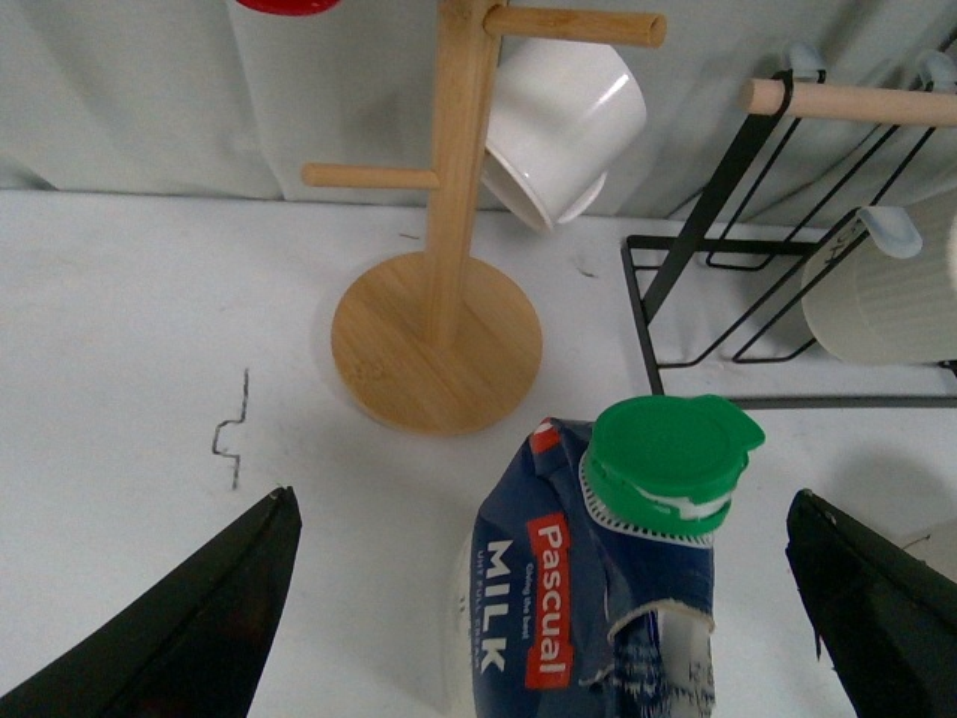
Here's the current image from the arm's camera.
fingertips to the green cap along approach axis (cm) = 1.5
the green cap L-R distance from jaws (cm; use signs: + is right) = 2.9
